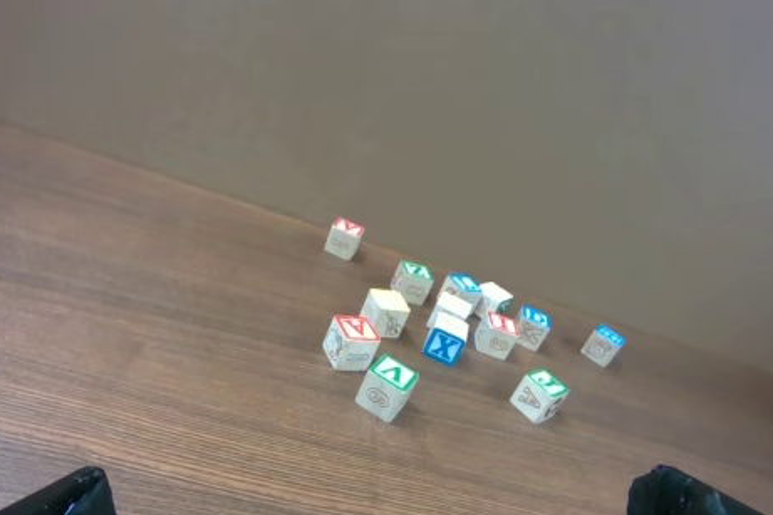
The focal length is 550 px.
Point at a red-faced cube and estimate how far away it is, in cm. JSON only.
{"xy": [498, 327], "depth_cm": 50.1}
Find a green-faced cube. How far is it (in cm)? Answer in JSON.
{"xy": [539, 395], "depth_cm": 44.2}
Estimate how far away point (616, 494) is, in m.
0.40
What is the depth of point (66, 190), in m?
0.49
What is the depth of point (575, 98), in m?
0.55
